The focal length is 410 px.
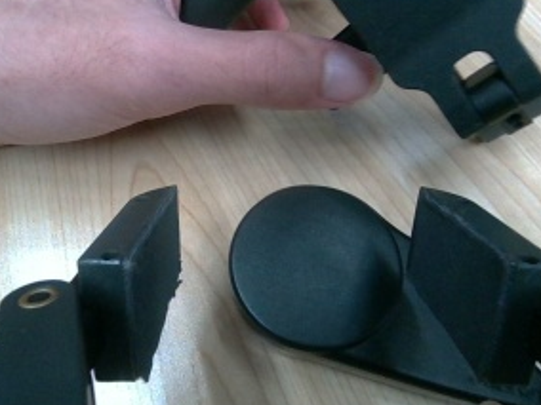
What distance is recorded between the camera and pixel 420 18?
9.1 cm

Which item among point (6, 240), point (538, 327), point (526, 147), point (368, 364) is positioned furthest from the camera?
point (526, 147)

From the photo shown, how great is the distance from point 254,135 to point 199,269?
5.5cm

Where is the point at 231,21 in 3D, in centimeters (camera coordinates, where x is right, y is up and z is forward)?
(-1.2, 5.7, 12.8)

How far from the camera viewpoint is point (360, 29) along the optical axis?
9.6 cm

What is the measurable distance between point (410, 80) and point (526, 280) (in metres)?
0.052

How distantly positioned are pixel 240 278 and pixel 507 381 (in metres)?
0.062

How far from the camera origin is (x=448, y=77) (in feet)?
0.311

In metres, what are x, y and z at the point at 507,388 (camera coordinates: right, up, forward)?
(0.050, -0.039, 0.089)

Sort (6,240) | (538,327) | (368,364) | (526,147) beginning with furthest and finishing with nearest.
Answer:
(526,147), (6,240), (368,364), (538,327)

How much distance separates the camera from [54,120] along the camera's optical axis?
0.353 ft

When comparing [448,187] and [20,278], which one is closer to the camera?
[20,278]

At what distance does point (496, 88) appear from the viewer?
9.4 cm

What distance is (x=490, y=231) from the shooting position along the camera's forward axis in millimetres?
76

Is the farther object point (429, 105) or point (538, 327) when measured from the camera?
point (429, 105)

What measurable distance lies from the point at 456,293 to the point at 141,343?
0.059 meters

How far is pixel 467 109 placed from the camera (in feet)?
0.318

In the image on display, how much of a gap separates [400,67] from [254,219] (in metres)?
0.054

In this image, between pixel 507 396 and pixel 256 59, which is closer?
pixel 507 396

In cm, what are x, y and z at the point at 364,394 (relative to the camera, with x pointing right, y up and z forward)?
(2.5, -5.2, 11.3)

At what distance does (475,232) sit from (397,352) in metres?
0.045

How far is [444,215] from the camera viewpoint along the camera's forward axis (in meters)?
0.084

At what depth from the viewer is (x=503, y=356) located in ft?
0.235
